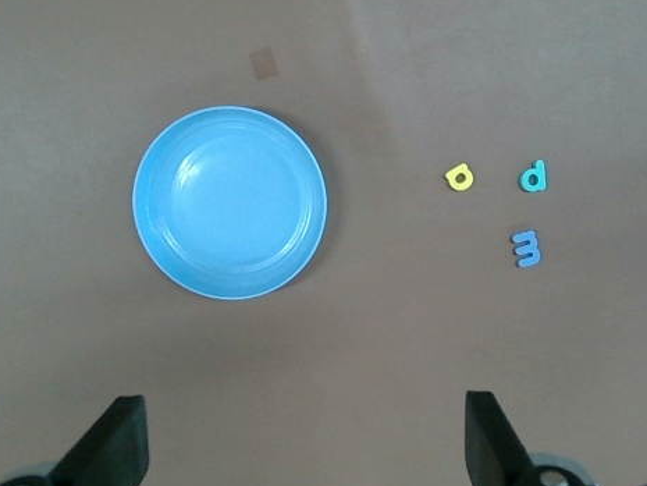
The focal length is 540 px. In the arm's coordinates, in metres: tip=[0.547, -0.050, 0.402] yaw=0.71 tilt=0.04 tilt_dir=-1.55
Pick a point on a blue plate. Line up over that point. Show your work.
Blue plate: at (228, 185)
Going straight down, the gripper lands at: (342, 213)
Error right in the picture ≈ -0.118 m
Error up in the picture ≈ 0.032 m
Picture right, in the arm's axes = (cos(yaw), sin(yaw)) = (cos(0.71), sin(0.71)) = (0.758, 0.652)
Picture up, in the arm's axes = (-sin(yaw), cos(yaw)) = (-0.652, 0.758)
Move = error right · picture right + error up · picture up = -0.118 · (0.758, 0.652) + 0.032 · (-0.652, 0.758) = (-0.110, -0.053) m
Goal = tip + move = (0.547, -0.050) + (-0.110, -0.053) = (0.437, -0.103) m
Distance to move = √((-0.110)² + (-0.053)²) = 0.122 m
Already lined up (within 0.02 m)? 0.122 ≥ 0.02, so no
